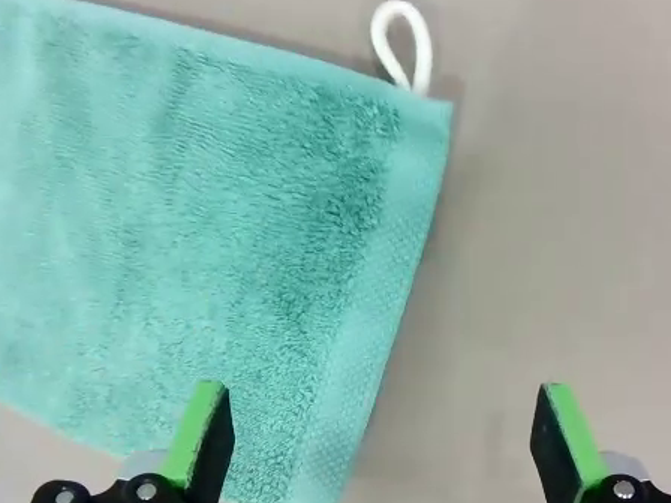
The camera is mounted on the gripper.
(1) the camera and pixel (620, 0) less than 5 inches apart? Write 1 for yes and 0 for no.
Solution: 0
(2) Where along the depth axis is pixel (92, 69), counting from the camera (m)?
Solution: 0.185
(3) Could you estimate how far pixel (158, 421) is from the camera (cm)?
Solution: 22.2
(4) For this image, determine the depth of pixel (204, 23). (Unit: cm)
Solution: 17.9
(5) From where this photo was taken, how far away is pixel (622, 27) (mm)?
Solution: 164
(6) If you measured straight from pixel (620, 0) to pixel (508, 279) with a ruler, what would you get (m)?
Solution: 0.112
